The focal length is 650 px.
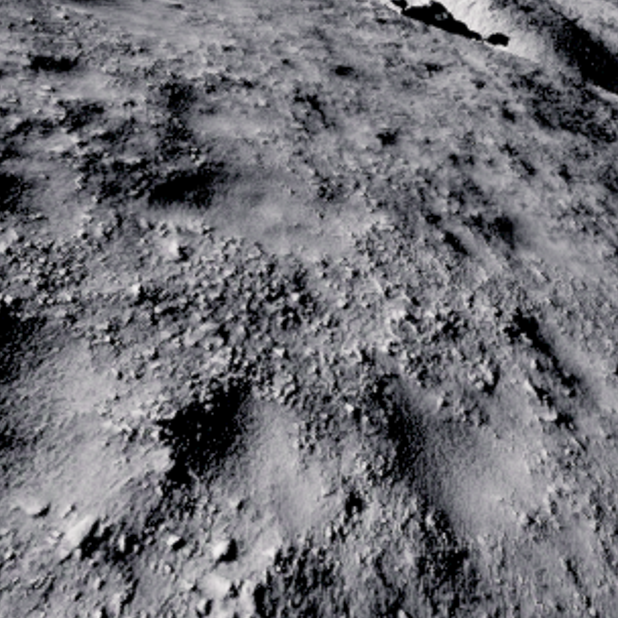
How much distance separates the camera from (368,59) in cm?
1127

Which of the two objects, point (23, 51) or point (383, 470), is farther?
point (23, 51)

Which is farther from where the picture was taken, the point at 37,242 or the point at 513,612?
the point at 37,242

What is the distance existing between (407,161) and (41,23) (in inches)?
170

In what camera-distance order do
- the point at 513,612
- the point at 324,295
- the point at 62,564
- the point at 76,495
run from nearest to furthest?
the point at 62,564, the point at 76,495, the point at 513,612, the point at 324,295

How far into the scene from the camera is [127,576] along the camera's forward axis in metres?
2.55

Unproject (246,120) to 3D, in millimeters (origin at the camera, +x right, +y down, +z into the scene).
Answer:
(-638, -1960, 6548)

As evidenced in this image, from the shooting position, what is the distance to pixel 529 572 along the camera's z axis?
3.40 meters

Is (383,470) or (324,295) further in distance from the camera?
(324,295)

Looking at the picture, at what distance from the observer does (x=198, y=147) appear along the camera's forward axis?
5617 millimetres

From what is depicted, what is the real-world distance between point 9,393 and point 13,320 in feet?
1.50

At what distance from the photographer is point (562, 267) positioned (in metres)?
7.24

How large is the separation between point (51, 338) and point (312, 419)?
135 centimetres

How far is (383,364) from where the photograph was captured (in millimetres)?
4245

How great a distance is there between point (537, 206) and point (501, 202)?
92 centimetres

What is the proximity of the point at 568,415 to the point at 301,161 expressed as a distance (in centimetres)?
336

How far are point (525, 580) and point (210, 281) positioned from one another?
2354 millimetres

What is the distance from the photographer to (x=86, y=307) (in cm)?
351

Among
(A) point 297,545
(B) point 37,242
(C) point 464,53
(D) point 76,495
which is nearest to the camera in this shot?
(D) point 76,495

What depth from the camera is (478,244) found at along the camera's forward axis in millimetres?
6690

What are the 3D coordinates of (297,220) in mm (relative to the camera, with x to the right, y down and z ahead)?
(-84, -755, 5372)

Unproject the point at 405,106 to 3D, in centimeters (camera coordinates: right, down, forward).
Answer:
(154, -321, 982)

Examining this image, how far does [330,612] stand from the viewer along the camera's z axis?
110 inches
